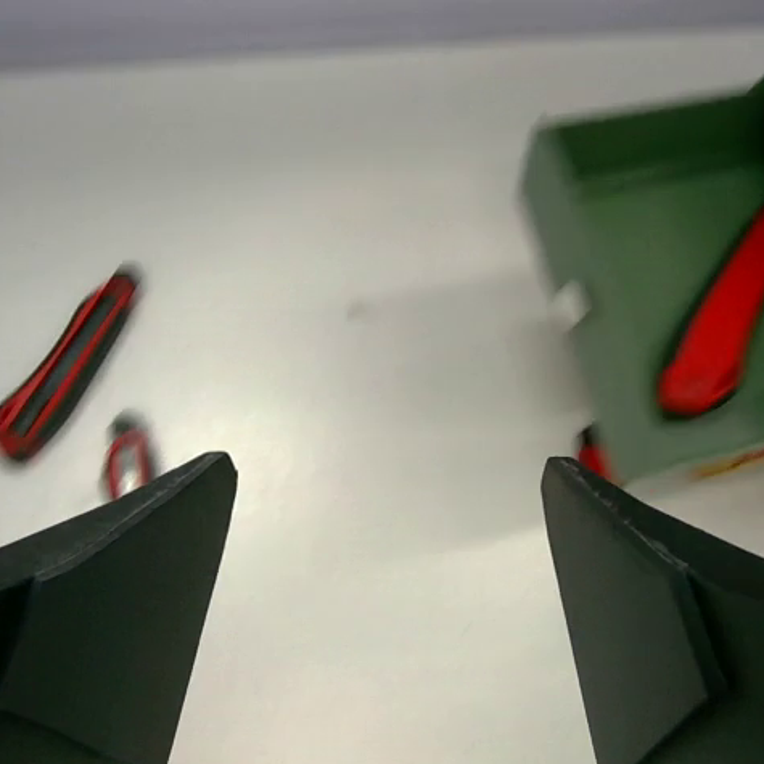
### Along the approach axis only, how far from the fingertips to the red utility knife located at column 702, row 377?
It's 126 millimeters.

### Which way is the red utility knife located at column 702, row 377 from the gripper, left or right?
Easy: right.

